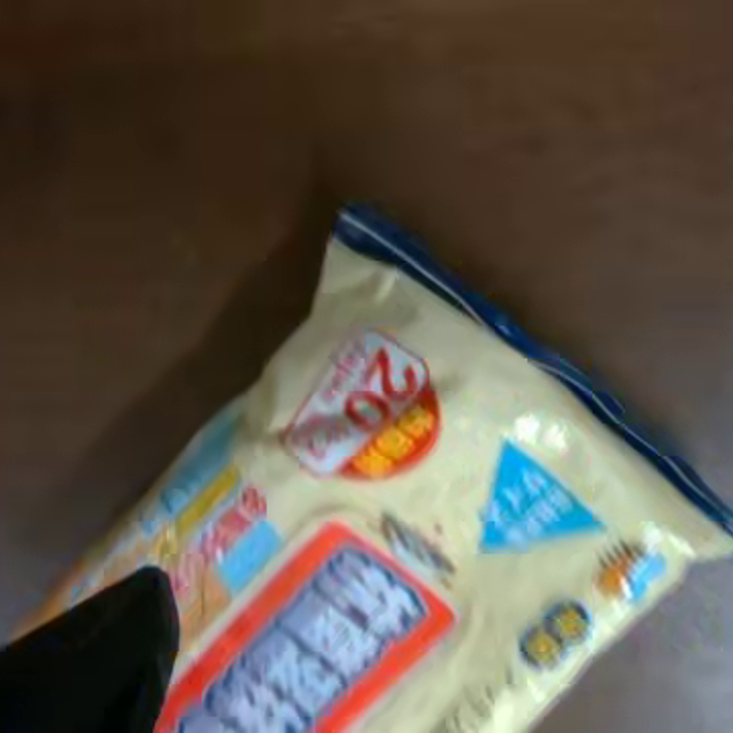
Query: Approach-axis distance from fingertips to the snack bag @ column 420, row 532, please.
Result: 5 centimetres
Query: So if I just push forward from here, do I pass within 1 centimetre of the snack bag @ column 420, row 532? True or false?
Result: false
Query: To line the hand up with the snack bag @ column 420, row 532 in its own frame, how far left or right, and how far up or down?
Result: left 1 centimetre; down 3 centimetres
